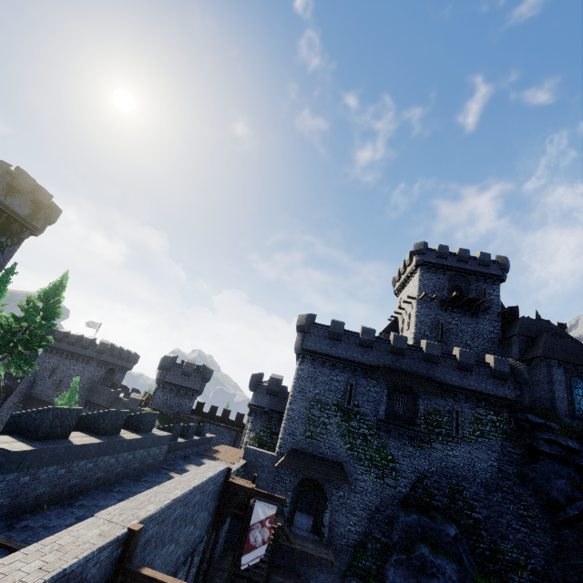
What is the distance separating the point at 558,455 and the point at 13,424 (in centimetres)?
3385

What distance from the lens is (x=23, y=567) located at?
182 inches

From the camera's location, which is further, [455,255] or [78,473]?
[455,255]

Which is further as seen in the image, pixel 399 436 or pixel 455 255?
pixel 455 255

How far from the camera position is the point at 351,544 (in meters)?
22.2

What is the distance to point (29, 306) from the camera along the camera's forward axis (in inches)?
1038

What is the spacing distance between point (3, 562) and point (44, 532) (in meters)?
3.89

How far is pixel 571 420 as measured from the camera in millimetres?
24781

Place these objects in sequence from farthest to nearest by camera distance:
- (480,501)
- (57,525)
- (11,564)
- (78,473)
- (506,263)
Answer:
1. (506,263)
2. (480,501)
3. (78,473)
4. (57,525)
5. (11,564)

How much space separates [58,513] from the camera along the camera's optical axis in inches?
337

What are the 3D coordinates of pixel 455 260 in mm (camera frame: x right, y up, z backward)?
(21018, 4040, -37469)

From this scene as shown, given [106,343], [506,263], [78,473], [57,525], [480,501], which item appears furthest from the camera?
[106,343]

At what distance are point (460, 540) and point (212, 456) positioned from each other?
61.6ft

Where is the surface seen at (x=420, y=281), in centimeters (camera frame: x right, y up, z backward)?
(1637, 133, -3703)

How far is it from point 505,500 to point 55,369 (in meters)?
60.5

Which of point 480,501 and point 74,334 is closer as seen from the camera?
point 480,501

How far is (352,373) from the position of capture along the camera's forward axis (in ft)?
89.6

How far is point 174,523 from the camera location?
946 centimetres

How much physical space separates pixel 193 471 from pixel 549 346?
32981mm

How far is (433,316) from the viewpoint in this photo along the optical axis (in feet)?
115

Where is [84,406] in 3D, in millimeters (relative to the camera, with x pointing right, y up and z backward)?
(-33792, -18790, -47531)

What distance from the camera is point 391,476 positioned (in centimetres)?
2391

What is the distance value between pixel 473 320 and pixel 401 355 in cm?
1369
